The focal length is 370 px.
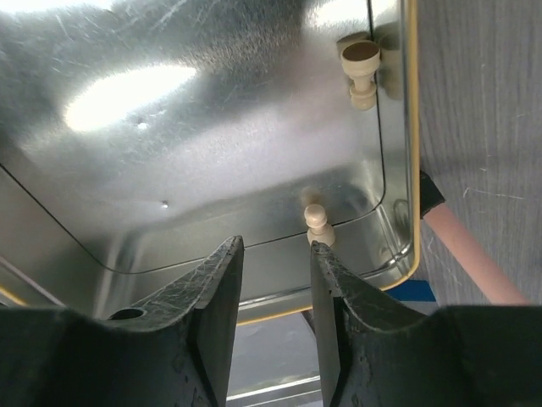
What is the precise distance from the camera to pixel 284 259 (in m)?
0.222

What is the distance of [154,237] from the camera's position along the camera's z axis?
224 mm

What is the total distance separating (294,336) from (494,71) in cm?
25.8

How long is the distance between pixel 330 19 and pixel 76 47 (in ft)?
0.337

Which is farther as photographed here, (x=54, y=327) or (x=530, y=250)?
(x=530, y=250)

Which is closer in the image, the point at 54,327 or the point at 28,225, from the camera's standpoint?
the point at 54,327

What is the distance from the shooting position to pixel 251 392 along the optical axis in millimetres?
410

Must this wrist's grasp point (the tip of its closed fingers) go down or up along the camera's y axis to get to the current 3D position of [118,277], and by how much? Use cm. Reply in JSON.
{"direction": "down", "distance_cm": 3.0}

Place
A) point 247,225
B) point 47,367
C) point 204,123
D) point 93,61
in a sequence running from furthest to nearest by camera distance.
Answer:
point 247,225 > point 204,123 > point 93,61 > point 47,367

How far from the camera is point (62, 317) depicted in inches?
1.34

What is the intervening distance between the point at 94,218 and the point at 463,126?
20.9 cm

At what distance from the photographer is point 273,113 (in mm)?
175

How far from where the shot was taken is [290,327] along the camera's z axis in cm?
32.0

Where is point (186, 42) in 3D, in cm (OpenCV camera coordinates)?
(-3.4, -6.6, 15.0)

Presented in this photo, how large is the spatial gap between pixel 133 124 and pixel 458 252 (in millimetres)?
172

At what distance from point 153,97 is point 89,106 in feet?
0.095

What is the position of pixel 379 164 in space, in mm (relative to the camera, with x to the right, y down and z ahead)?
(61, -22, 204)

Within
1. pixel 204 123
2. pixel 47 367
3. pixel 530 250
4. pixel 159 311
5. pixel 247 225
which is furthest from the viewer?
pixel 530 250

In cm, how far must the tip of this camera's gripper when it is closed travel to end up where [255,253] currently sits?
8.4

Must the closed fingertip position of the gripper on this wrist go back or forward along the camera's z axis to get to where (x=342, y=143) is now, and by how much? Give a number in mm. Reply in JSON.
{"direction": "forward", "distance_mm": 41}

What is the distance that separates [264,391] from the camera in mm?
410

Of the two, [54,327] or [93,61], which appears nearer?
[54,327]

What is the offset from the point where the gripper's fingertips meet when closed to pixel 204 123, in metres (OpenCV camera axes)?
(-0.033, -0.055, 0.026)

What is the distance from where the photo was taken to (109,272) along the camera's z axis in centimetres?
23.2

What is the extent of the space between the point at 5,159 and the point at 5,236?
38 millimetres

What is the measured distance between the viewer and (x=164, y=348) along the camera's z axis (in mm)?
51

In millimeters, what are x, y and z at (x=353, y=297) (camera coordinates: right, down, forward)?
(19, 22, 85)
